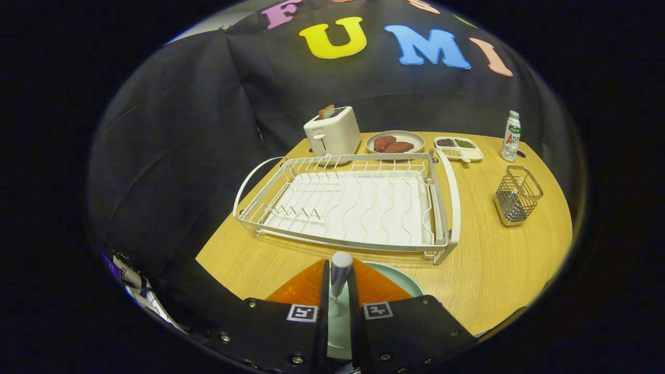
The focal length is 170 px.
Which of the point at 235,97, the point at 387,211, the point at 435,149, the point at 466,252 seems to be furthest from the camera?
the point at 235,97

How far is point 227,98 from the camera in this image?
609 mm

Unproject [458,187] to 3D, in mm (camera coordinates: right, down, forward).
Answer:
(287, -17, 333)

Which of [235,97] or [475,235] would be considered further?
[235,97]

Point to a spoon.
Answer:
[341,270]

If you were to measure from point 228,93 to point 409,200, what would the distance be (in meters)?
0.989

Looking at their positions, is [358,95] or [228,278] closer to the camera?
[228,278]

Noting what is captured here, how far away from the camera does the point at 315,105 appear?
714mm

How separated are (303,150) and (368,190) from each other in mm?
433

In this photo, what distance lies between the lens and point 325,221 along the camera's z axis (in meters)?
0.350

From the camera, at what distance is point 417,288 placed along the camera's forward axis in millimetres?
172

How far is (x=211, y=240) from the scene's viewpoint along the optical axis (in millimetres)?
376

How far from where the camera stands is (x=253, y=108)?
0.765 m

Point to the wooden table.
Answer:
(499, 270)

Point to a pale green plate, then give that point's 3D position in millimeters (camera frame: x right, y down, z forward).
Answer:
(402, 278), at (90, 135, 198)

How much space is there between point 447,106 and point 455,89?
0.115 metres

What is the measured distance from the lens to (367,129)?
75.3 cm

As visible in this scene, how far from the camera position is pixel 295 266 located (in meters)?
0.275

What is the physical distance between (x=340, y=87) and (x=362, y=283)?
81.3cm

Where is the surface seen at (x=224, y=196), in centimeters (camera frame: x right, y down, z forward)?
(-58.3, 1.3, 73.7)
